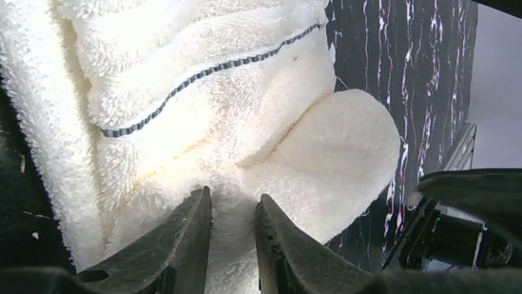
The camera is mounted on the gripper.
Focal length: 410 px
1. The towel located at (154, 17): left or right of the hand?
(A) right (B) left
B
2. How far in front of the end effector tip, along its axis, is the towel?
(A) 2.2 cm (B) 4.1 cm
A
